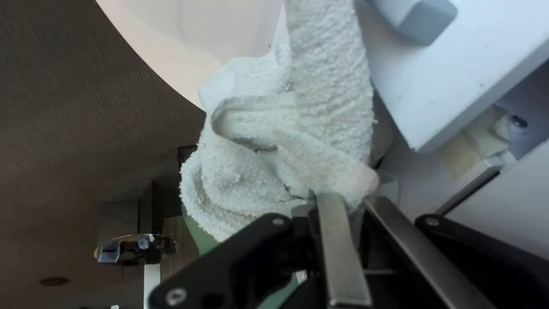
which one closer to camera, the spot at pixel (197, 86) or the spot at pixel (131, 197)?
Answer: the spot at pixel (197, 86)
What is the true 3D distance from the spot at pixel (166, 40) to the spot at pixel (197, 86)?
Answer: about 0.09 m
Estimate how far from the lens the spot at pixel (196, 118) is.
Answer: about 1.58 m
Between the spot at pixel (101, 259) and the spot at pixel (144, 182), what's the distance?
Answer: about 0.47 m
